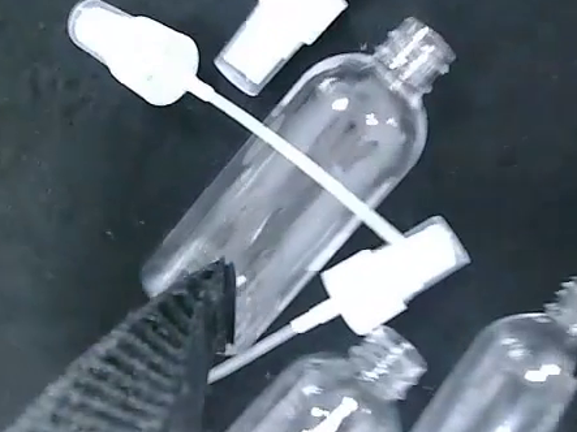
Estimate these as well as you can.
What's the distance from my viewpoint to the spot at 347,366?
Somewhere near 19.3 centimeters.

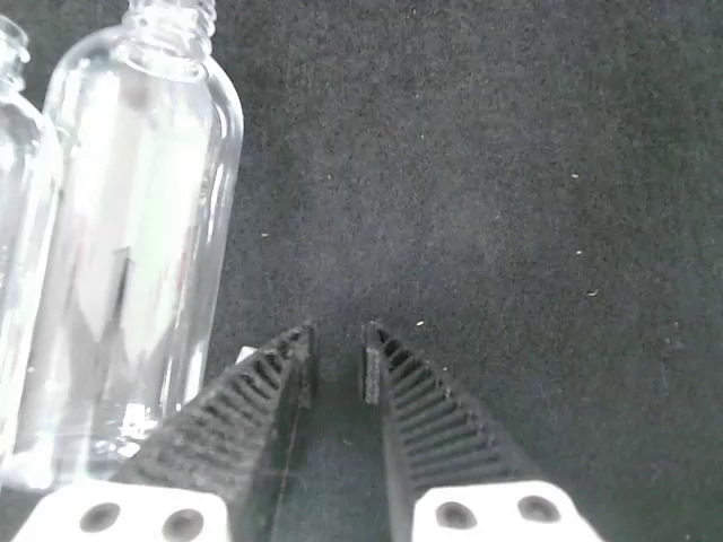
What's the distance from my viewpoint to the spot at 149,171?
Somewhere near 12.0 centimeters.

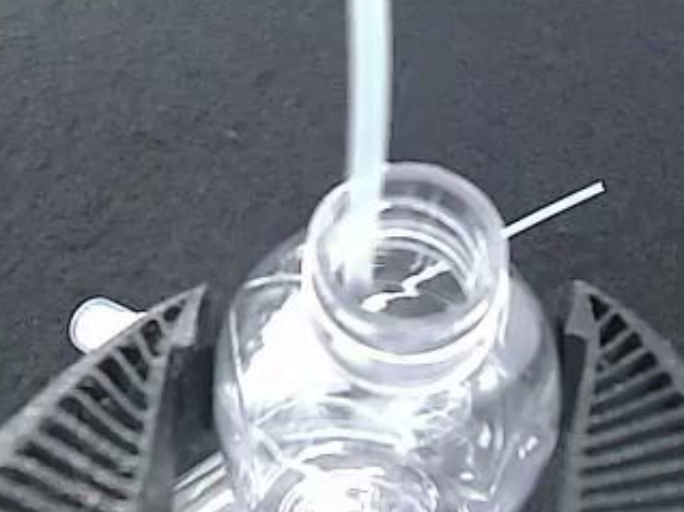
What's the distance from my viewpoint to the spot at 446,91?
Somewhere near 36.8 centimeters.

